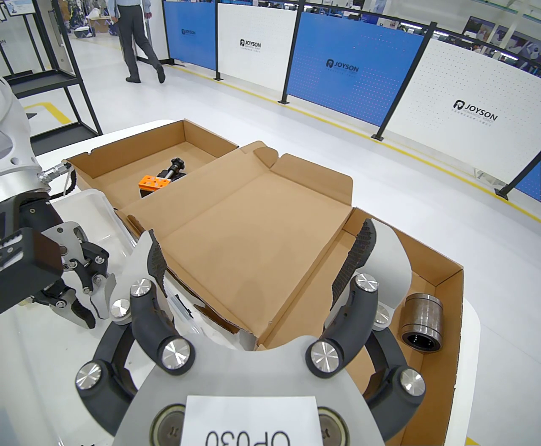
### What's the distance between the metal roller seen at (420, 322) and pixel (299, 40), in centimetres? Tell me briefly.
I'd say 311.6 centimetres.

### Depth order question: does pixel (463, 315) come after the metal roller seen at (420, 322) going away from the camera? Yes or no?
Yes.

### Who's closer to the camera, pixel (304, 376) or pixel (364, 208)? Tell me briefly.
That's pixel (304, 376).

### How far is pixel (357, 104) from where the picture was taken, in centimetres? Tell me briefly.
That's 233.8 centimetres.

